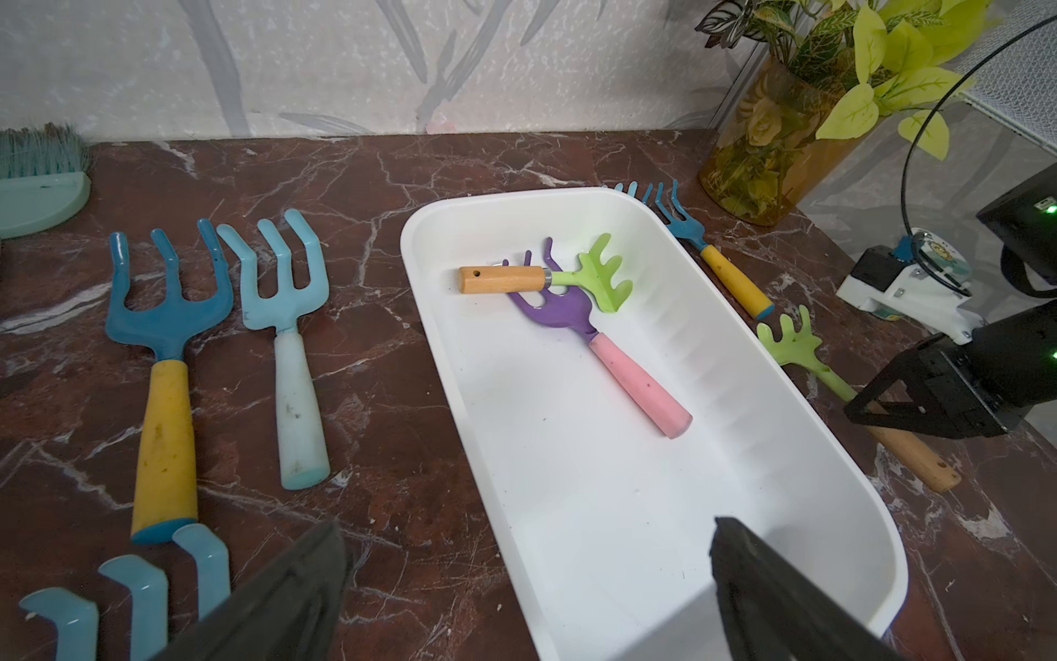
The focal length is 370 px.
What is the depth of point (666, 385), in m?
0.344
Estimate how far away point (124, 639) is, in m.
0.179
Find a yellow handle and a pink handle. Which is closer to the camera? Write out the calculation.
Yellow handle: at (735, 281), depth ≈ 43.7 cm
Pink handle: at (658, 405), depth ≈ 30.1 cm
Comparison: 30.1 < 43.7
Closer: pink handle
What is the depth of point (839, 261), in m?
0.559
